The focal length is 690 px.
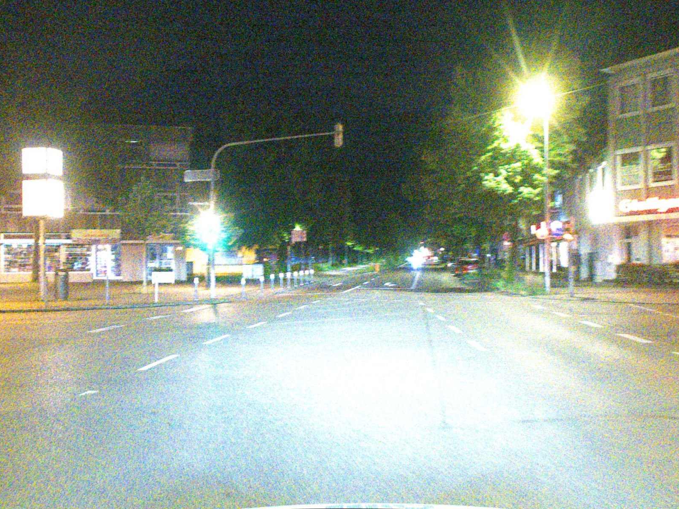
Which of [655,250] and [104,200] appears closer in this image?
[655,250]

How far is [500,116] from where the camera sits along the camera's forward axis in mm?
30614

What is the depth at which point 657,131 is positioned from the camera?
1230 inches

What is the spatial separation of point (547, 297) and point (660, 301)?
16.9 ft

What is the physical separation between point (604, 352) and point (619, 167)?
23.2 m

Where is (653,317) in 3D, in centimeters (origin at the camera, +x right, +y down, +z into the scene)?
(860, 163, 1870)

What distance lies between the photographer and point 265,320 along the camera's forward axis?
17431 millimetres

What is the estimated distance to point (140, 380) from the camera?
8641 mm

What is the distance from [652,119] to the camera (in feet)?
103

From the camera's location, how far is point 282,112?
63.5 meters

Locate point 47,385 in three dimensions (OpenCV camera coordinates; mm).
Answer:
(-3641, 1554, 8577)

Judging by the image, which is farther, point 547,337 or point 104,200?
point 104,200

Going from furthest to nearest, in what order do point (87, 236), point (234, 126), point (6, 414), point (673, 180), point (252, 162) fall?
1. point (234, 126)
2. point (252, 162)
3. point (87, 236)
4. point (673, 180)
5. point (6, 414)

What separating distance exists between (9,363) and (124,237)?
1486 inches

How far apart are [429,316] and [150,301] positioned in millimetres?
11883

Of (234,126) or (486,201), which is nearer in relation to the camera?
(486,201)

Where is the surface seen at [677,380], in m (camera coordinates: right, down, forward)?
(4.42, 1.57, 8.94)

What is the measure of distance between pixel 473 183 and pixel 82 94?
21.9m

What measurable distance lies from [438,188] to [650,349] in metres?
26.3

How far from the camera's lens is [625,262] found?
3353 cm

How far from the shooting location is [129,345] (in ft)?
41.9

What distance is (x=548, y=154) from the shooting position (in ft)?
97.3

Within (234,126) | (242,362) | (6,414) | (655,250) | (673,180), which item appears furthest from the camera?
(234,126)
